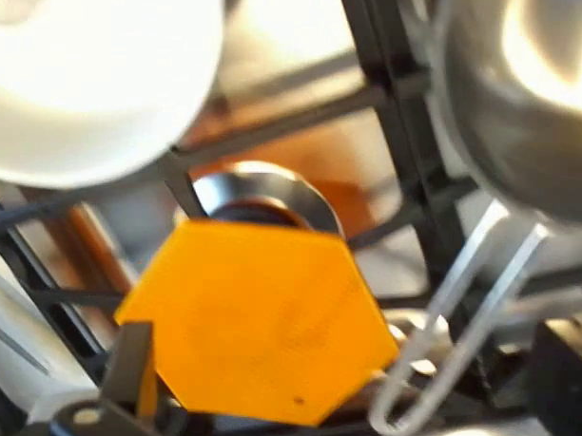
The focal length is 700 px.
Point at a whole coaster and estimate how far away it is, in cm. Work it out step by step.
Pixel: (265, 324)
Endpoints: (123, 303), (393, 340)
Size in pixels = √((393 − 123)² + (340 − 303)²) = 273 px
True size ≈ 18.1 cm
Depth = focal length × true size / size in pixels = 700 × 18.1 / 273 = 46.4 cm
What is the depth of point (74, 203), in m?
0.435
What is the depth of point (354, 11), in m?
0.365
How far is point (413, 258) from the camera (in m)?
0.461
